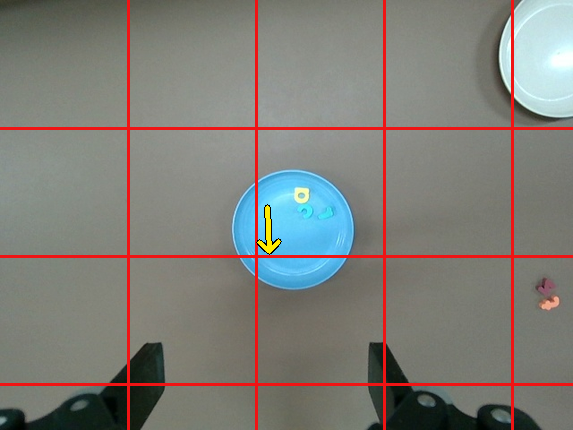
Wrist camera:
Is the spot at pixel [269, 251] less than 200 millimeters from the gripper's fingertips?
No
